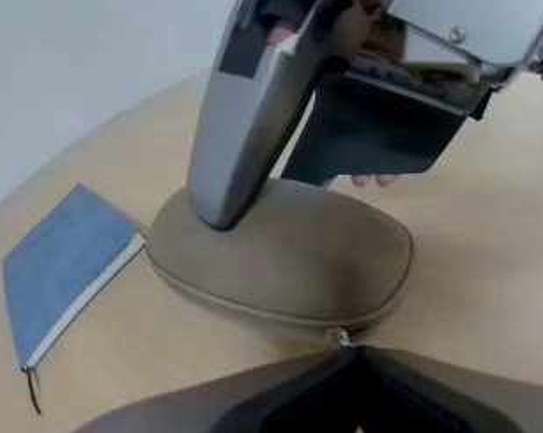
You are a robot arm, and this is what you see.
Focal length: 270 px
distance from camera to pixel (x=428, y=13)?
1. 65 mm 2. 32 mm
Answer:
1
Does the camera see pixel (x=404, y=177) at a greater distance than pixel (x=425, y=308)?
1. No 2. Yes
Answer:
2
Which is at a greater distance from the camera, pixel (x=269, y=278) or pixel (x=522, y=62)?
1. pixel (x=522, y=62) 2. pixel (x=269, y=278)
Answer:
2
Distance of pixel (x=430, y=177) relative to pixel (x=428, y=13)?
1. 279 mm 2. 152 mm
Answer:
2
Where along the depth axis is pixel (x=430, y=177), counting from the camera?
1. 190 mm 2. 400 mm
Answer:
1
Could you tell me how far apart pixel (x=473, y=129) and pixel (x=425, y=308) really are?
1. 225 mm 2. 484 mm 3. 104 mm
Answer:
1
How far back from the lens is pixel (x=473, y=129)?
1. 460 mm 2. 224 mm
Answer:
2
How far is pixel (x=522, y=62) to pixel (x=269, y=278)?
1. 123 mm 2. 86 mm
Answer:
1
